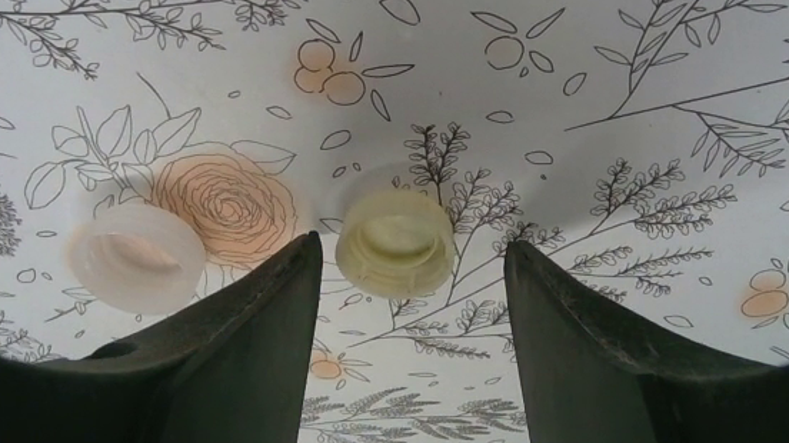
To slide the yellowish cap at x=395, y=242 toward the pale translucent cap at x=137, y=255, which way do I push it, right or left, from the camera's view?
=> left
Should someone push the pale translucent cap at x=137, y=255 leftward, as the camera sees it, to bring it within the gripper's reach?
=> no
